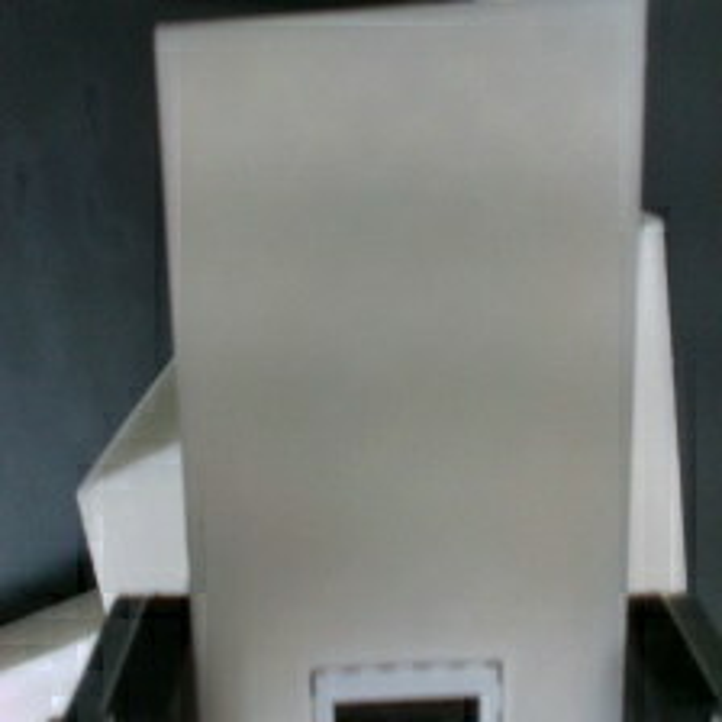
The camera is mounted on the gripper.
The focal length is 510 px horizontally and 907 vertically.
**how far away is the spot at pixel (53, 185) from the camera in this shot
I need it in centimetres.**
22.6 cm

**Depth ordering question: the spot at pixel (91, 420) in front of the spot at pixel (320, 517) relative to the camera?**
no

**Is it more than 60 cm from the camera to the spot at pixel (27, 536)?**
no

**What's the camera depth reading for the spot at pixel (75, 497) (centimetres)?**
24.5 cm

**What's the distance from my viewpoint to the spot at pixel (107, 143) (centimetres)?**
22.3 cm

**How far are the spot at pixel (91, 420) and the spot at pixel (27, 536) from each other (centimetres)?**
4.8 cm

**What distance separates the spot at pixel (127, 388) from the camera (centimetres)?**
23.8 cm

